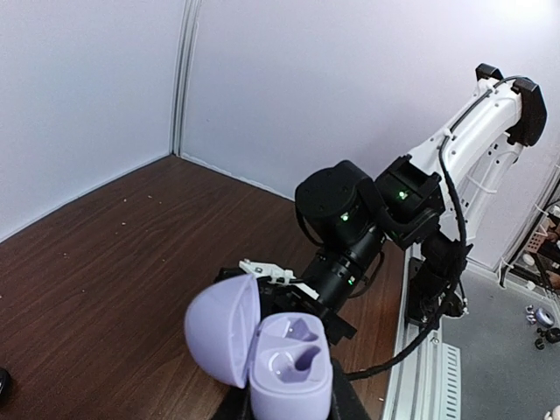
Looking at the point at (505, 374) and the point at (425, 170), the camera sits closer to the point at (425, 170).
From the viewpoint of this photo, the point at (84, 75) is 0.470m away.
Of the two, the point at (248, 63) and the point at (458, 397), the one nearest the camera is the point at (458, 397).
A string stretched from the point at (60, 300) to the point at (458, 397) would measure 0.624m.
